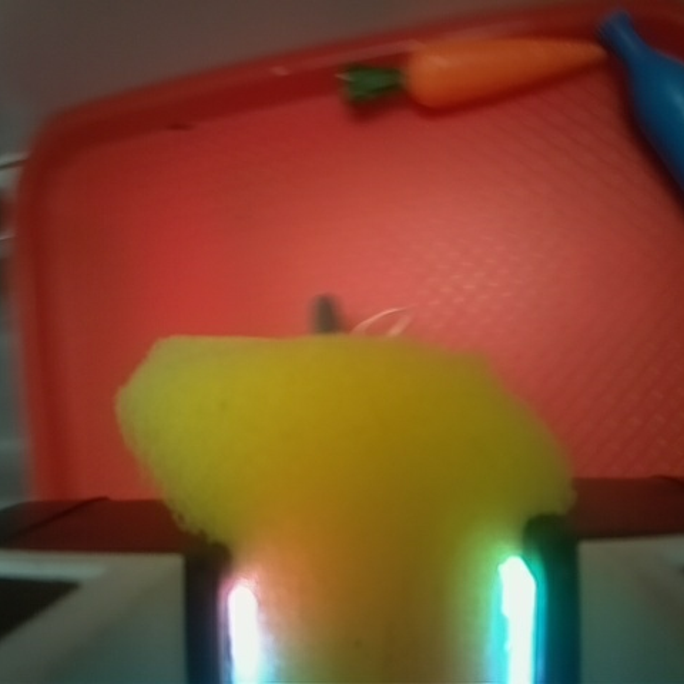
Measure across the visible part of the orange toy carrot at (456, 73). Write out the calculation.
Actual size ~ 12.6 cm
Opposite edges: (344, 84), (601, 60)
Apparent size = sqrt((601 - 344)**2 + (84 - 60)**2) = 258 px
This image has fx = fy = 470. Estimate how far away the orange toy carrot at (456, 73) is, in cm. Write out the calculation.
Distance = focal length * actual size / apparent size = 470 * 12.6 / 258 = 23.0 cm
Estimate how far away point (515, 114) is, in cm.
22.9
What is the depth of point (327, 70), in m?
0.231
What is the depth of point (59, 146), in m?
0.261
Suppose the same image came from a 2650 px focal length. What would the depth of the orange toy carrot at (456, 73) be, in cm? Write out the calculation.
Distance = focal length * actual size / apparent size = 2650 * 12.6 / 258 = 129.4 cm
